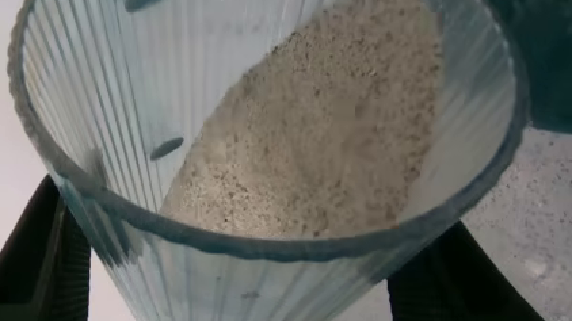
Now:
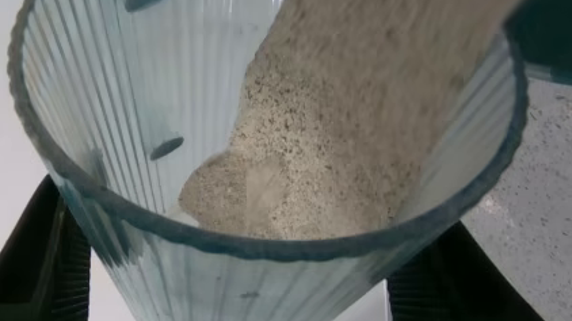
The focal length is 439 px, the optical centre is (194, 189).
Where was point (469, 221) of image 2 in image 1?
hidden
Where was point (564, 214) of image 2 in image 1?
[505, 271]
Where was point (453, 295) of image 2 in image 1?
on the gripper
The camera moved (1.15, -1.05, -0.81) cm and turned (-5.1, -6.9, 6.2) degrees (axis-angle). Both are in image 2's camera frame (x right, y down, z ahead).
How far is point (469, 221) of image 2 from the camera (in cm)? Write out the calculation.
Match in image 1: hidden, so can't triangulate
Depth by eye ≈ 39.7 cm
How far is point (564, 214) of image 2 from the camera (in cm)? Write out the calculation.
Match in image 1: (505, 271)
Lens distortion: small
Without the rotation = (505, 271) rotated by (5.1, 6.9, -6.2) degrees = (594, 197)
Shift in x = 594 - 564 = 30 px
Pixels from centre = 594 - 194 = 400 px
Depth = (focal length * move right - pixels from centre * move ahead) / shift = (439 * 1.15 - 400 * (-0.81)) / 30 = (504.85 - (-324)) / 30 = 828.85 / 30 = 27.6 cm
